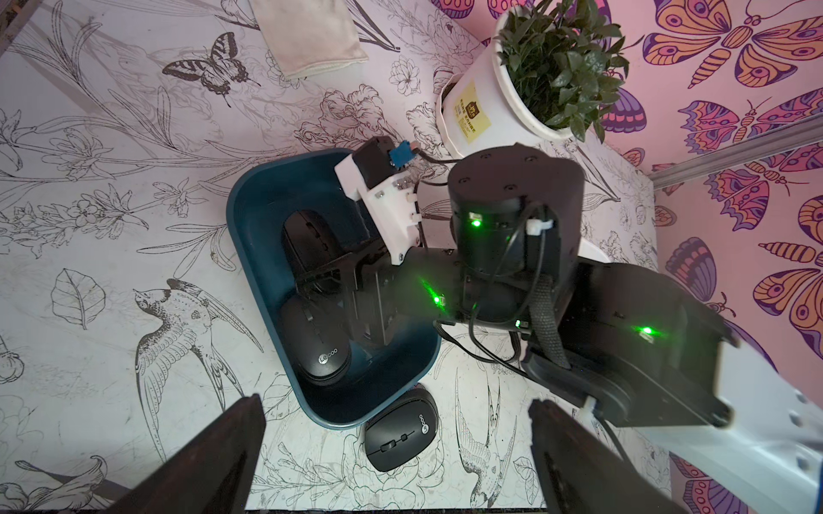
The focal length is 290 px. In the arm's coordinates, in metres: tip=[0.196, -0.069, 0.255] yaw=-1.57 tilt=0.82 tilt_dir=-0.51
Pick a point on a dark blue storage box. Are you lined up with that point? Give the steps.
Dark blue storage box: at (284, 186)
Going straight down, the gripper lands at: (294, 353)
Offset right in the image ≈ -0.022 m
Offset up in the image ≈ 0.167 m
Image right, in the arm's axes = (cos(yaw), sin(yaw)) = (cos(-1.57), sin(-1.57)) = (0.001, -1.000)
Image up, in the arm's axes = (-sin(yaw), cos(yaw)) = (1.000, 0.001)
Move = offset right × image right + offset up × image up = -0.022 × (0.001, -1.000) + 0.167 × (1.000, 0.001) = (0.167, 0.022) m
Target = tip + move = (0.196, -0.069) + (0.167, 0.022) = (0.363, -0.047) m
Distance to move = √(0.167² + 0.022²) = 0.168 m
Lined up (within 0.02 m)? 0.168 ≥ 0.02, so no
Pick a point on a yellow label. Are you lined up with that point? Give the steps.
Yellow label: at (473, 120)
Going straight down, the gripper lands at: (294, 353)
Offset right in the image ≈ 0.208 m
Offset up in the image ≈ 0.284 m
Image right, in the arm's axes = (cos(yaw), sin(yaw)) = (cos(-1.57), sin(-1.57)) = (0.001, -1.000)
Image up, in the arm's axes = (-sin(yaw), cos(yaw)) = (1.000, 0.001)
Move = offset right × image right + offset up × image up = 0.208 × (0.001, -1.000) + 0.284 × (1.000, 0.001) = (0.284, -0.208) m
Target = tip + move = (0.196, -0.069) + (0.284, -0.208) = (0.480, -0.277) m
Distance to move = √(0.284² + (-0.208)²) = 0.352 m
Lined up (within 0.02 m)? 0.352 ≥ 0.02, so no
